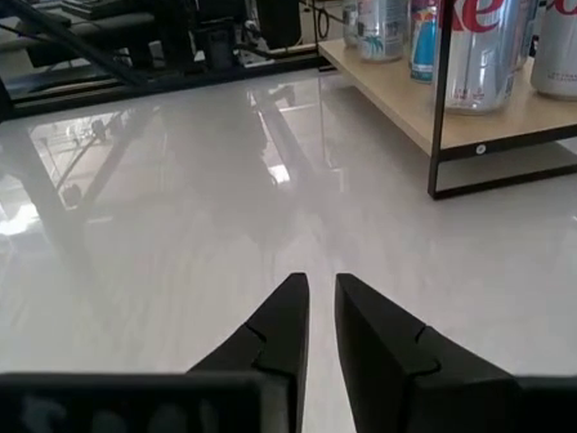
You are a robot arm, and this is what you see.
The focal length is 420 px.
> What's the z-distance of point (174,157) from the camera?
About 485 millimetres from the camera.
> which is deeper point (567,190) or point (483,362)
That would be point (567,190).
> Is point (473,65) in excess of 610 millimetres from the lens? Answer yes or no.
no
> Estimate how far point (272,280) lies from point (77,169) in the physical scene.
About 320 millimetres, straight-line.
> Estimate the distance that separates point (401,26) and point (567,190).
Approximately 290 millimetres.
